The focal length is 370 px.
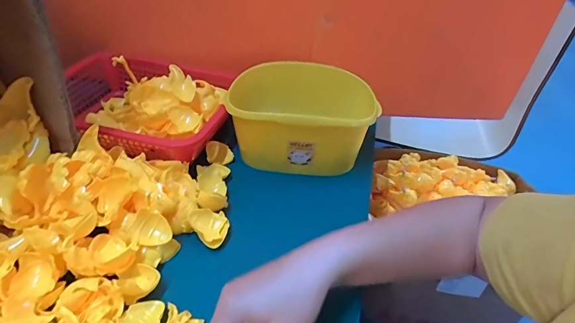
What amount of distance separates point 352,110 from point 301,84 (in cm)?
8.9

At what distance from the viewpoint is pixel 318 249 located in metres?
0.317

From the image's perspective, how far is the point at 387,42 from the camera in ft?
1.575

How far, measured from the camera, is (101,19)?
643mm

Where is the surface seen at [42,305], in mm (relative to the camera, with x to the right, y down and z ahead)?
(-229, 135, 347)

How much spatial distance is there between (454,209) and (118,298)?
35.8 centimetres

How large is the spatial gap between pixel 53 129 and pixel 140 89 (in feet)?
0.404

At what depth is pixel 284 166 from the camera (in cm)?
53.3

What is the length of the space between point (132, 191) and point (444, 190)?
0.762 metres

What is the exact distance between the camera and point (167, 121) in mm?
499

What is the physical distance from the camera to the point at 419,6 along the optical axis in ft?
1.223

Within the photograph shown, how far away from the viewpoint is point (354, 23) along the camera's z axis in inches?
19.33

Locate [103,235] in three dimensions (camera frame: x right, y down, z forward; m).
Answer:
(-0.200, 0.080, 0.402)

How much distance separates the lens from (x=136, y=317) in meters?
0.362

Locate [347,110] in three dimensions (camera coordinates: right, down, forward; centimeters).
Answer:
(9.5, -8.2, 59.1)

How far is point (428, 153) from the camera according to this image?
1069mm

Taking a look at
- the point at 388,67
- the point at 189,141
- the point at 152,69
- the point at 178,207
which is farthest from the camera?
the point at 152,69

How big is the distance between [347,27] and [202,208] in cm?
31.1

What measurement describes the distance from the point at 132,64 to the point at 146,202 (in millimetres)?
339

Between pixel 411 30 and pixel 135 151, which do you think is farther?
pixel 135 151

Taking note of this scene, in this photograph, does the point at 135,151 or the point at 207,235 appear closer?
the point at 207,235

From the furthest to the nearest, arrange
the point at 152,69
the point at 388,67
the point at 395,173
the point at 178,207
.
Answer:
the point at 395,173 > the point at 152,69 > the point at 388,67 > the point at 178,207
